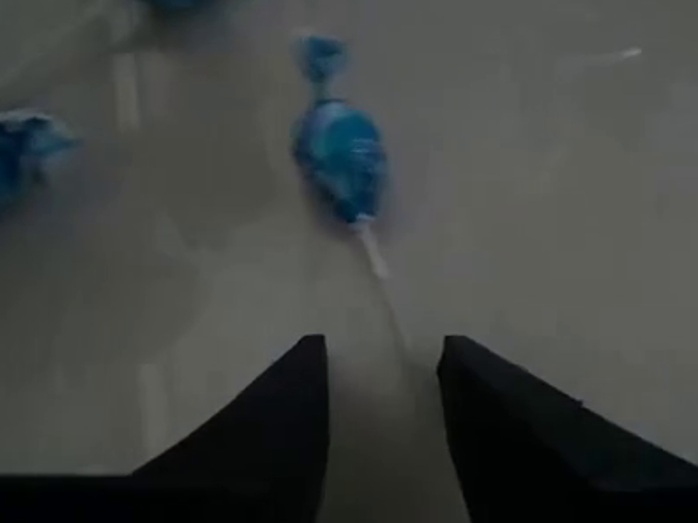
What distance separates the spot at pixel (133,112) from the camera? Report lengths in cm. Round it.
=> ~13 cm
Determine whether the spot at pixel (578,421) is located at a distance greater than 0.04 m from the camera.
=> yep
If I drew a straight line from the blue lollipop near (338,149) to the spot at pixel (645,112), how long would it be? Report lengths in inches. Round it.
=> ~3 in
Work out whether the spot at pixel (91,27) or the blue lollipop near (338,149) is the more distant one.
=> the spot at pixel (91,27)
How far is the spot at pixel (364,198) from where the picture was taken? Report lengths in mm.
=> ~112 mm
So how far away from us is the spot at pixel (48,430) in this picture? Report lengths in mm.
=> ~107 mm
